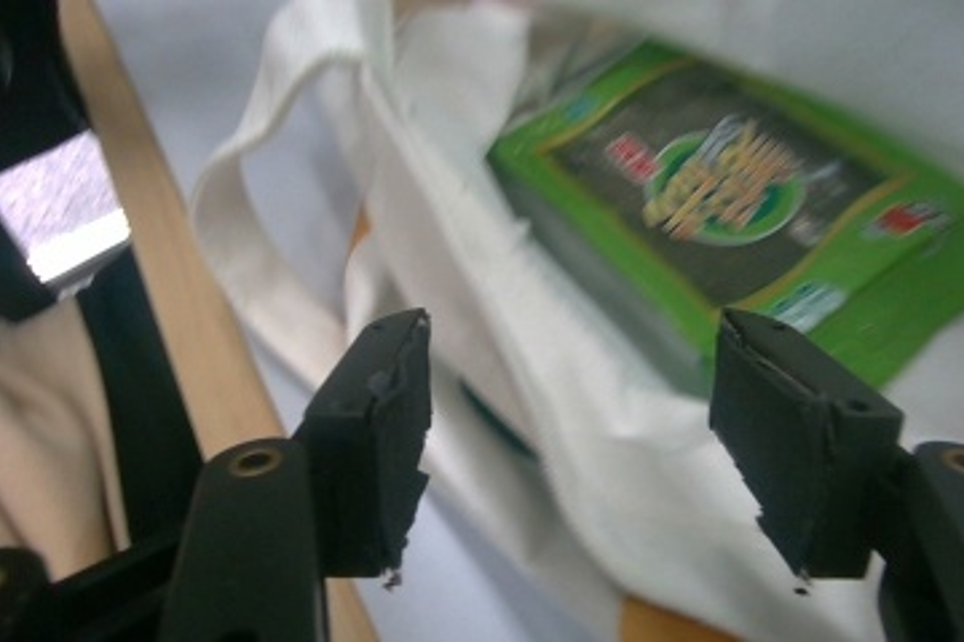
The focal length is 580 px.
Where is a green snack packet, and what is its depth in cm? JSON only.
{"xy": [710, 193], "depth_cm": 19.6}
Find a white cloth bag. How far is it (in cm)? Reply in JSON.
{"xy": [943, 70], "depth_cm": 18.0}
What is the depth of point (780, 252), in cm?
17.9
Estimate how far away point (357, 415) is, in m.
0.070
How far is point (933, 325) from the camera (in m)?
0.174
